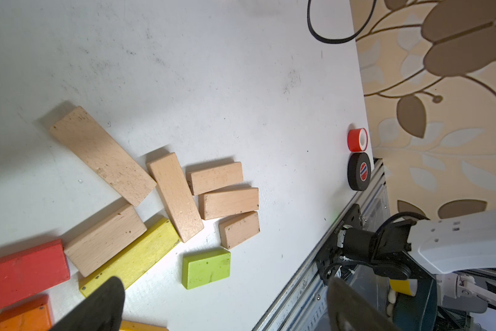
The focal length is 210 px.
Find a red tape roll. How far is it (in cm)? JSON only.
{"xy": [358, 134], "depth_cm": 46.2}
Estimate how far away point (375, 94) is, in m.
0.56
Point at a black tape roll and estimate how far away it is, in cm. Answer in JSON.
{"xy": [358, 166], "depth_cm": 47.1}
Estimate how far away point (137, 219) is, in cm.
19.5
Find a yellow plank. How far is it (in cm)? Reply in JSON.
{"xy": [127, 266], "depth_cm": 19.0}
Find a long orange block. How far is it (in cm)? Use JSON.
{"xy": [21, 323], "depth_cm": 14.7}
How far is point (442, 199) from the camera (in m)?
0.55
